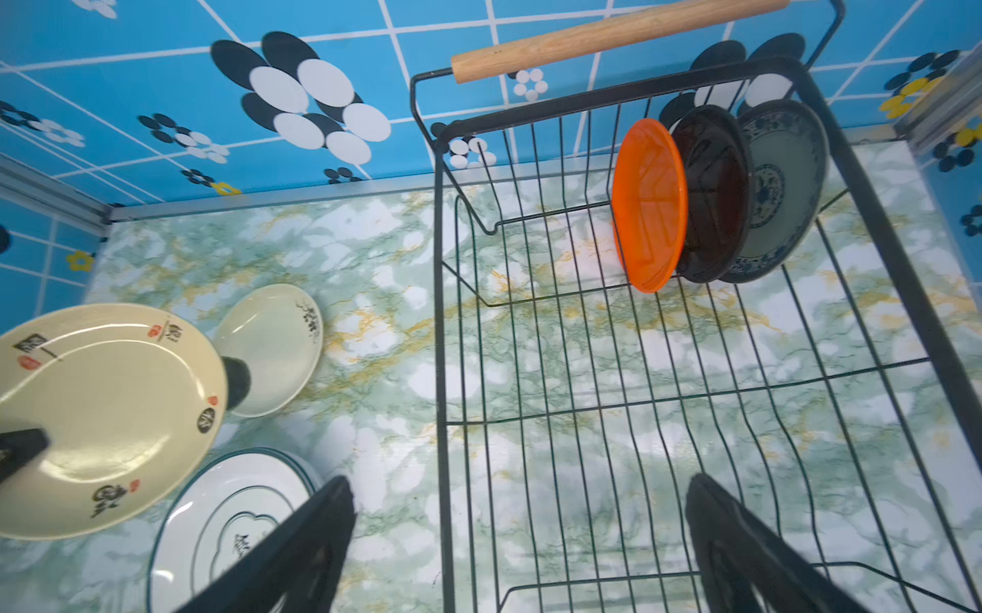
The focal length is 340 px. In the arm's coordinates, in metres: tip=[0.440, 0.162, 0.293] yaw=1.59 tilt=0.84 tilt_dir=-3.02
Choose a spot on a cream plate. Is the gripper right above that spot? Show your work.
Cream plate: pixel (110, 373)
Spot straight below the gripper: (541, 457)
Gap right in the picture ≈ -0.340 m
Gap up in the picture ≈ 0.058 m
Picture right, in the arm's axes = (cos(yaw), sin(yaw)) = (cos(1.59), sin(1.59)) = (-0.019, 1.000)
Picture up, in the arm's axes = (-sin(yaw), cos(yaw)) = (-1.000, -0.019)
Move = gap right × picture right + gap up × picture up = -0.340 × (-0.019, 1.000) + 0.058 × (-1.000, -0.019) = (-0.052, -0.341) m
Target = tip + move = (0.440, 0.162) + (-0.052, -0.341) = (0.388, -0.179) m
Distance to move = √((-0.052)² + (-0.341)²) = 0.345 m
Lined up (within 0.02 m)? 0.345 ≥ 0.02, so no
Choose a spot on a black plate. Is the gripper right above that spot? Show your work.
Black plate: pixel (711, 141)
Spot straight below the gripper: (541, 457)
Gap right in the picture ≈ 0.155 m
Gap up in the picture ≈ 0.240 m
Picture right, in the arm's axes = (cos(yaw), sin(yaw)) = (cos(1.59), sin(1.59)) = (-0.019, 1.000)
Picture up, in the arm's axes = (-sin(yaw), cos(yaw)) = (-1.000, -0.019)
Move = gap right × picture right + gap up × picture up = 0.155 × (-0.019, 1.000) + 0.240 × (-1.000, -0.019) = (-0.243, 0.150) m
Target = tip + move = (0.440, 0.162) + (-0.243, 0.150) = (0.197, 0.312) m
Distance to move = √((-0.243)² + 0.150²) = 0.286 m
Lined up (within 0.02 m)? 0.286 ≥ 0.02, so no
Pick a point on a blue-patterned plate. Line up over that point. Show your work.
Blue-patterned plate: pixel (782, 126)
Spot straight below the gripper: (541, 457)
Gap right in the picture ≈ 0.211 m
Gap up in the picture ≈ 0.246 m
Picture right, in the arm's axes = (cos(yaw), sin(yaw)) = (cos(1.59), sin(1.59)) = (-0.019, 1.000)
Picture up, in the arm's axes = (-sin(yaw), cos(yaw)) = (-1.000, -0.019)
Move = gap right × picture right + gap up × picture up = 0.211 × (-0.019, 1.000) + 0.246 × (-1.000, -0.019) = (-0.250, 0.206) m
Target = tip + move = (0.440, 0.162) + (-0.250, 0.206) = (0.190, 0.368) m
Distance to move = √((-0.250)² + 0.206²) = 0.324 m
Lined up already (within 0.02 m)? 0.324 ≥ 0.02, so no
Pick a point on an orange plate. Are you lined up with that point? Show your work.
Orange plate: pixel (649, 205)
Spot straight below the gripper: (541, 457)
Gap right in the picture ≈ 0.112 m
Gap up in the picture ≈ 0.214 m
Picture right, in the arm's axes = (cos(yaw), sin(yaw)) = (cos(1.59), sin(1.59)) = (-0.019, 1.000)
Picture up, in the arm's axes = (-sin(yaw), cos(yaw)) = (-1.000, -0.019)
Move = gap right × picture right + gap up × picture up = 0.112 × (-0.019, 1.000) + 0.214 × (-1.000, -0.019) = (-0.216, 0.108) m
Target = tip + move = (0.440, 0.162) + (-0.216, 0.108) = (0.224, 0.270) m
Distance to move = √((-0.216)² + 0.108²) = 0.241 m
Lined up (within 0.02 m)? 0.241 ≥ 0.02, so no
